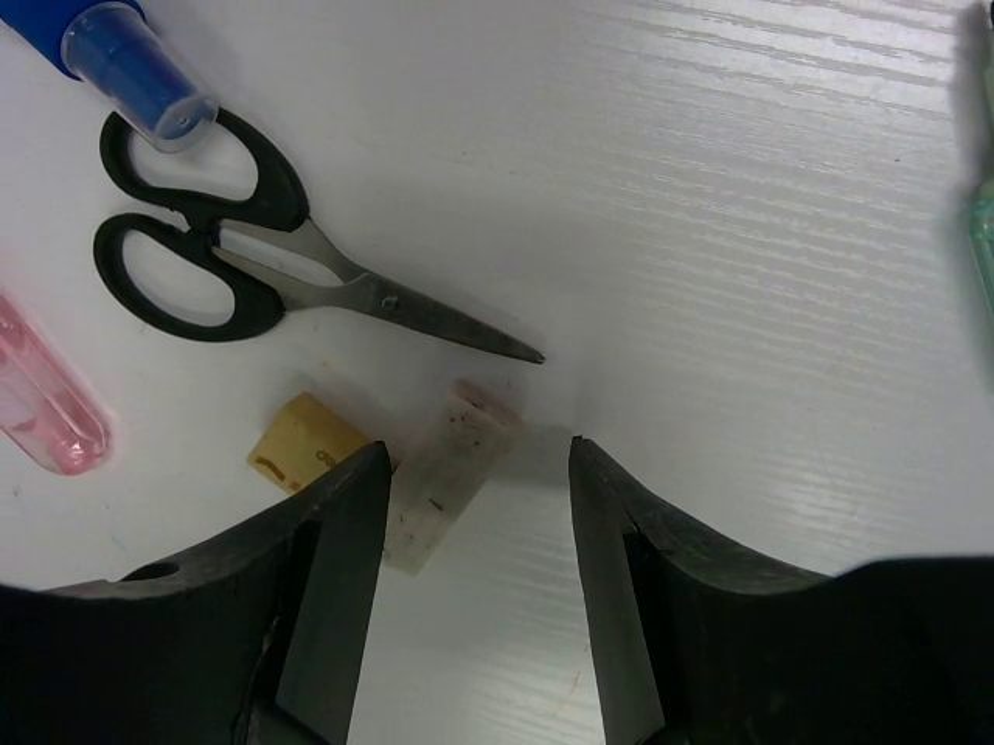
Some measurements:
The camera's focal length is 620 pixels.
The gap from the gripper tips to the scissors near [274, 216] is around 7.7 cm.
